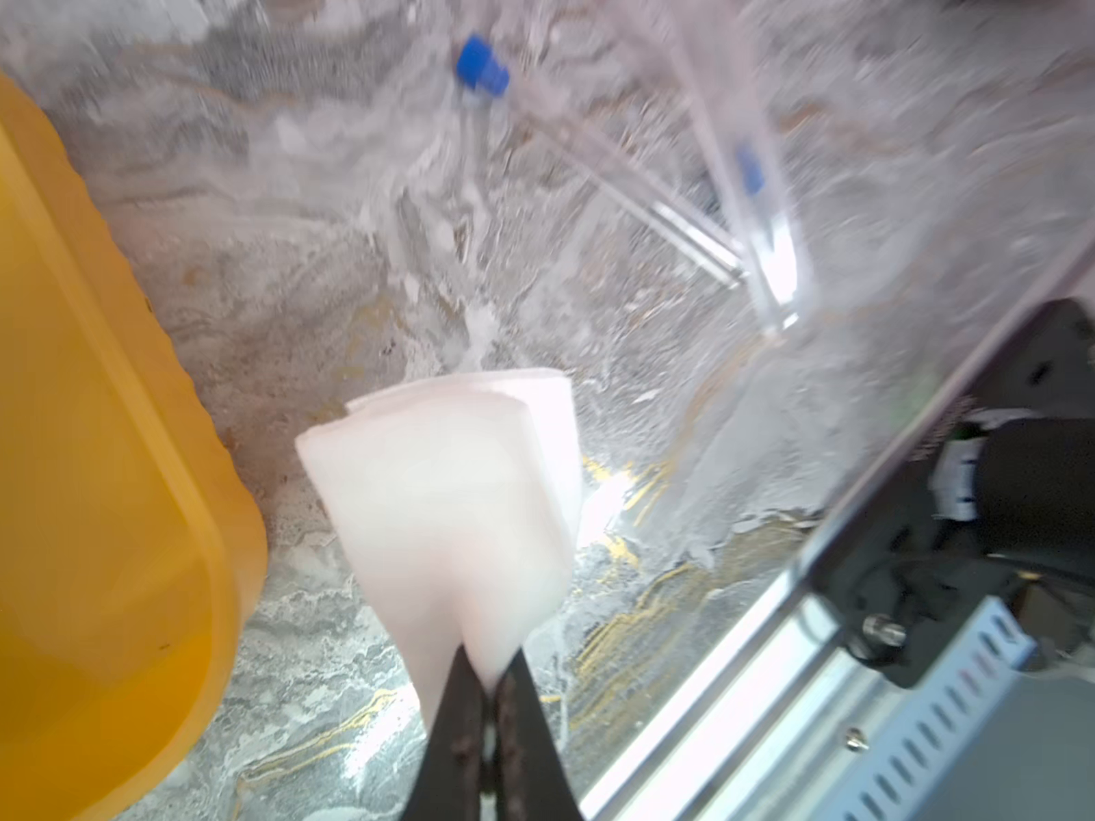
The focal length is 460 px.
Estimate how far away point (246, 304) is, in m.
0.186
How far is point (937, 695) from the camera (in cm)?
22.8
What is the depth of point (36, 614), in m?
0.170
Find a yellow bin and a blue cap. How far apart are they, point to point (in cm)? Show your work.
Yellow bin: at (17, 427), depth ≈ 17.0 cm
Blue cap: at (482, 68), depth ≈ 18.9 cm
Difference across the image ≈ 22.0 cm
Depth difference = 18.9 - 17.0 = 1.9 cm
Straight-line distance = sqrt(difference across the image^2 + depth difference^2) = sqrt(22.0^2 + 1.9^2) = 22.1 cm
